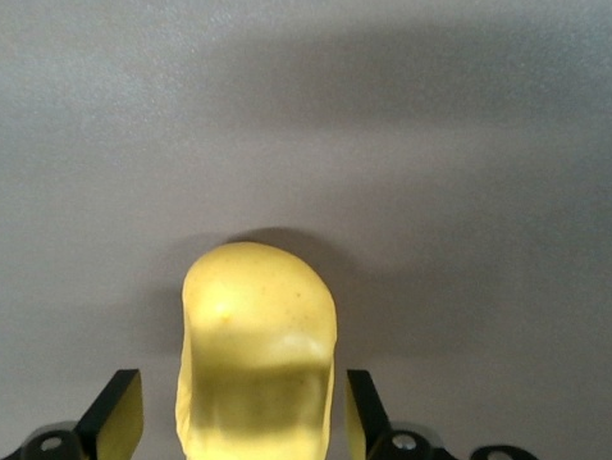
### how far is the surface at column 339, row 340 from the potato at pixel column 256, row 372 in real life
4.9 cm

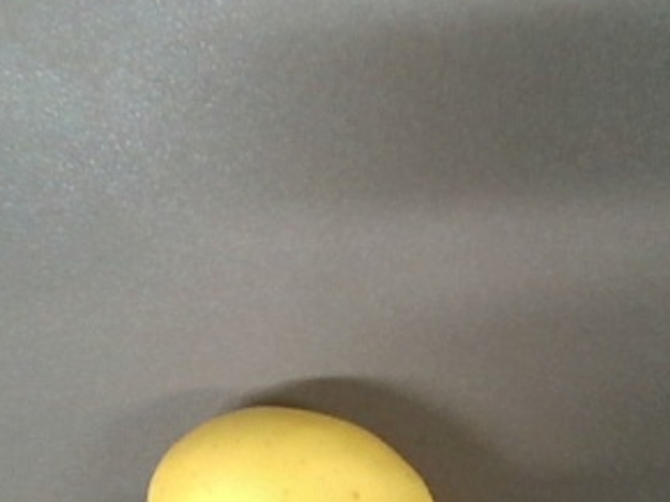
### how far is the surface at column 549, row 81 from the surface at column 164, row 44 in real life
6.5 cm

